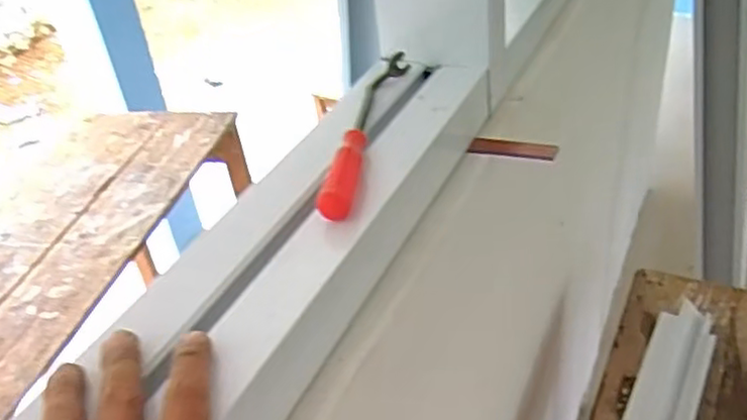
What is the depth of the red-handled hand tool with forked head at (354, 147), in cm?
50.7
